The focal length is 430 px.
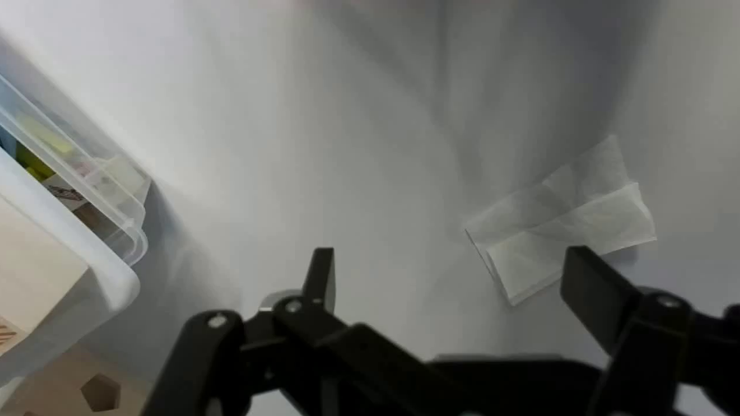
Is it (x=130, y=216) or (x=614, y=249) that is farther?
(x=614, y=249)

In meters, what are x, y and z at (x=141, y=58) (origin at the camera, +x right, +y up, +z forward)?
(-0.179, 0.117, 0.336)

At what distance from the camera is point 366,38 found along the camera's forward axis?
350mm

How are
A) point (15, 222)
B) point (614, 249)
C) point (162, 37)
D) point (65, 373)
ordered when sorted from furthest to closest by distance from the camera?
point (614, 249) → point (65, 373) → point (162, 37) → point (15, 222)

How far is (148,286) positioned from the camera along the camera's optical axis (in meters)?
0.424

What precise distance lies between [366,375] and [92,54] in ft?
1.178

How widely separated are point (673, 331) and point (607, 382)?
32mm

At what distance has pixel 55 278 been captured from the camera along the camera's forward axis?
0.242 m

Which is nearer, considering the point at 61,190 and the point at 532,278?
the point at 61,190

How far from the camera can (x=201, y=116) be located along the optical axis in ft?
1.182

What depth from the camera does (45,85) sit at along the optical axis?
0.334 metres

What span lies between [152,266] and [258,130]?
0.175 metres

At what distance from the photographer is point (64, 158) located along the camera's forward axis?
274 mm

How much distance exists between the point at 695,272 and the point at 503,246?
251 mm

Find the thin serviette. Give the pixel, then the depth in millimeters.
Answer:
[562,232], 458 millimeters

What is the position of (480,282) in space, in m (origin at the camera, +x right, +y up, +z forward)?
(0.124, -0.083, 0.478)

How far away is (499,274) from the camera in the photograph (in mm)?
475

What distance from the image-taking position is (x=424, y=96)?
14.83 inches
